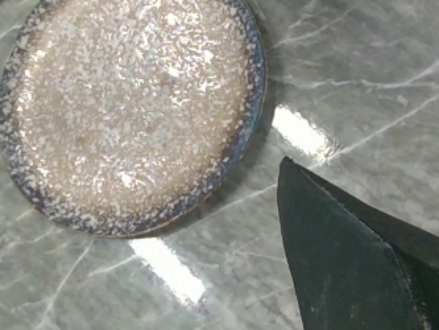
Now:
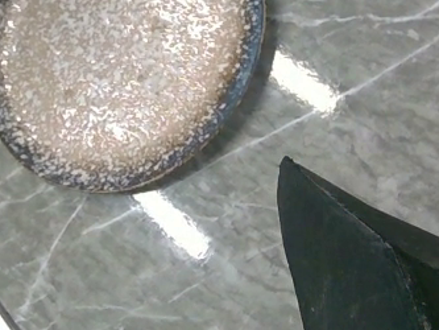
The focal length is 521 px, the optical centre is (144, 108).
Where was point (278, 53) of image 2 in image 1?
[279, 111]
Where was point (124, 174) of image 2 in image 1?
[131, 220]
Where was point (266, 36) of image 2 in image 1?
[268, 96]
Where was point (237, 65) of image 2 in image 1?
[240, 121]
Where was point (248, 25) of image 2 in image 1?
[251, 85]
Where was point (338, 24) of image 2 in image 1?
[333, 87]
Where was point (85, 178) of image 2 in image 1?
[93, 223]
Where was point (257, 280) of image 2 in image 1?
[255, 326]
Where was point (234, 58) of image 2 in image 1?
[237, 115]
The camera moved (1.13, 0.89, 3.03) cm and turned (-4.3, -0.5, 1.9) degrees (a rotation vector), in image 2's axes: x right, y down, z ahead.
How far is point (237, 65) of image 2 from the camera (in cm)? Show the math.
In image 1: (240, 121)
Lens distortion: small
Without the rotation = (240, 121) rotated by (4.3, 0.5, -1.9) degrees = (245, 79)
Parallax in y = 79 - 65 = 14 px
Pixels from centre = 79 - 108 = -29 px
Depth = (focal length × move down - pixels from centre × move ahead) / parallax = (521 × 0.89 - (-29) × 3.03) / 14 = (463.69 - (-87.87)) / 14 = 551.56 / 14 = 39.4 cm
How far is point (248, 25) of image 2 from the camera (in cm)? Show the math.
In image 1: (251, 85)
Lens distortion: small
Without the rotation = (251, 85) rotated by (4.3, 0.5, -1.9) degrees = (255, 42)
Parallax in y = 42 - 25 = 17 px
Pixels from centre = 42 - 108 = -66 px
Depth = (focal length × move down - pixels from centre × move ahead) / parallax = (521 × 0.89 - (-66) × 3.03) / 17 = (463.69 - (-199.98)) / 17 = 663.67 / 17 = 39.0 cm
